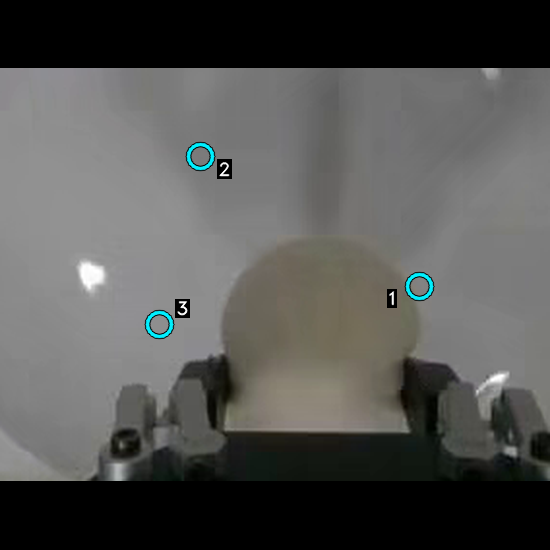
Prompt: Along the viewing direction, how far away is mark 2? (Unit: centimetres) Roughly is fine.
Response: Approx. 28 cm.

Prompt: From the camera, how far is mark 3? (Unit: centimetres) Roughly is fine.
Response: Approx. 29 cm.

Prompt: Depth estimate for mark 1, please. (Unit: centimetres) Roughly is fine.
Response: Approx. 30 cm.

